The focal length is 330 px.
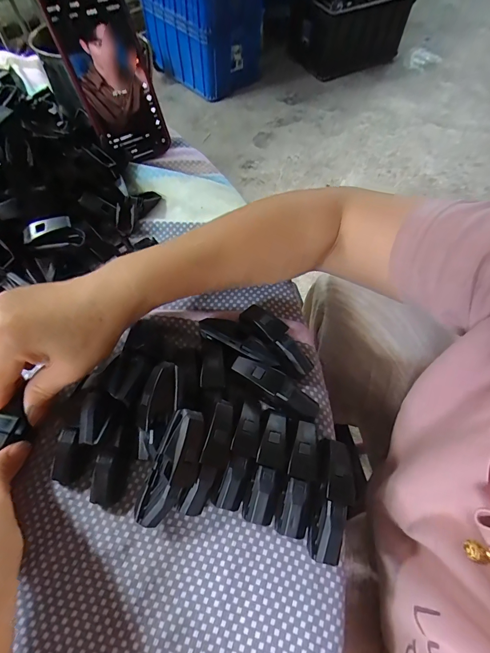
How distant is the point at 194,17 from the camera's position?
1.784 metres

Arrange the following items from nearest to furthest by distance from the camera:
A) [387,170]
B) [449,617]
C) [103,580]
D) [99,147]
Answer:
1. [449,617]
2. [103,580]
3. [99,147]
4. [387,170]

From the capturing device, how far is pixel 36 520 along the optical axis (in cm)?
21.6

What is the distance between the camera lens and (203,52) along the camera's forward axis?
1.897 metres

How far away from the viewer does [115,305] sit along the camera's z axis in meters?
0.215

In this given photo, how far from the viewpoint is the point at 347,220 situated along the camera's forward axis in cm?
26.9

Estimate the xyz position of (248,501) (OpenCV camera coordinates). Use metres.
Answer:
(0.002, 0.115, 0.219)

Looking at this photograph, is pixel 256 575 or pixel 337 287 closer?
pixel 256 575

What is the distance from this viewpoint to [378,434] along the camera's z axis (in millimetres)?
445

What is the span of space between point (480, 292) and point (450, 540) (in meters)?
0.161

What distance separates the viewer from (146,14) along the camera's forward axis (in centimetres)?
205.6

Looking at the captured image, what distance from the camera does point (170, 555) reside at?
0.208 m

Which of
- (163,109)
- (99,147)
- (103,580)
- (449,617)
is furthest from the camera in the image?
(163,109)

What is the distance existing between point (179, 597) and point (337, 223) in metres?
0.280

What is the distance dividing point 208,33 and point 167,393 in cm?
226.3

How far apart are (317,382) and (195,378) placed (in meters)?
0.098

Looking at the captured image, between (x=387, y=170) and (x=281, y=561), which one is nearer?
(x=281, y=561)

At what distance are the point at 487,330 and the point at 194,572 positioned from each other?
229 millimetres

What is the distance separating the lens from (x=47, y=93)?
1.318ft

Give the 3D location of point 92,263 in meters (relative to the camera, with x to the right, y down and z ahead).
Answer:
(-0.144, -0.059, 0.315)

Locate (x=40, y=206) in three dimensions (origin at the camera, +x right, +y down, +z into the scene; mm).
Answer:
(-182, -107, 297)

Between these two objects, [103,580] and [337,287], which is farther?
[337,287]

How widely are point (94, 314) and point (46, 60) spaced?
1.068 ft
